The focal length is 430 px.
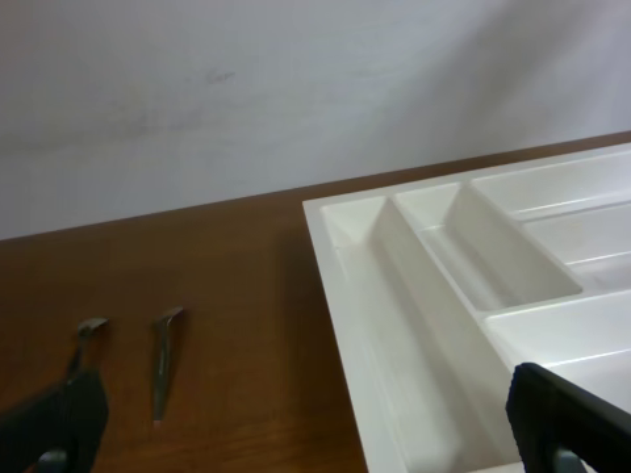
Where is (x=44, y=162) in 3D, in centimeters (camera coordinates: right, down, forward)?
(-35.4, -9.7, 54.8)

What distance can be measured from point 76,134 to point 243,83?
0.732ft

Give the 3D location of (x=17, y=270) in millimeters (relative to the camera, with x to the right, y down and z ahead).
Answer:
(-362, 41, 511)

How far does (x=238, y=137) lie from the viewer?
0.569 metres

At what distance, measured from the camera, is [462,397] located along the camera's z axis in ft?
0.925

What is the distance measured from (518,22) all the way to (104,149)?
56.3 centimetres

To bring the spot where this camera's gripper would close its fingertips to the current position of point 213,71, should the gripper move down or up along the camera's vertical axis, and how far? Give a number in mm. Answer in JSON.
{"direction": "up", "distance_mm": 239}

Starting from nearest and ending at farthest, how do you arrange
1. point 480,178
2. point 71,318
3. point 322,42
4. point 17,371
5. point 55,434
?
point 55,434
point 17,371
point 71,318
point 480,178
point 322,42

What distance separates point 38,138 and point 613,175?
687 millimetres

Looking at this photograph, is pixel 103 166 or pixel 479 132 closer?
pixel 103 166

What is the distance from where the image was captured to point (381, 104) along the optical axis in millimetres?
576

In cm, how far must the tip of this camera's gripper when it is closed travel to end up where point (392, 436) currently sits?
14.3

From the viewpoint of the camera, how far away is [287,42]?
525mm

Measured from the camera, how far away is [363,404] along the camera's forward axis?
0.233 meters

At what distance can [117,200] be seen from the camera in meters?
0.583

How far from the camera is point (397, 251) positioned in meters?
0.420

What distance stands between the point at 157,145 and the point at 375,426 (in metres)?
0.468

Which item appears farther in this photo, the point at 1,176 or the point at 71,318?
the point at 1,176

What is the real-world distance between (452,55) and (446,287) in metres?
0.376

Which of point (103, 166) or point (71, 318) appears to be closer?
point (71, 318)

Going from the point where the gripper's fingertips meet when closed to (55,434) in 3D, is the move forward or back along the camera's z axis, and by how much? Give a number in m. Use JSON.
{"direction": "back", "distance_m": 0.019}

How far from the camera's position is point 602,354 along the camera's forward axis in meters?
0.292

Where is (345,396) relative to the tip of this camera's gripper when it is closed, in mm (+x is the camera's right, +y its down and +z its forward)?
(22, 76, 198)

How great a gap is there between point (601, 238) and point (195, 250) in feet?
1.349

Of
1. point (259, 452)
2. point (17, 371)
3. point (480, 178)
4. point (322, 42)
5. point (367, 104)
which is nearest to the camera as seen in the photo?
point (259, 452)

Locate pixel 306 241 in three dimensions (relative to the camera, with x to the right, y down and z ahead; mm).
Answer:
(-10, 5, 477)

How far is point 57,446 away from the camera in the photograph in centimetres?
7.8
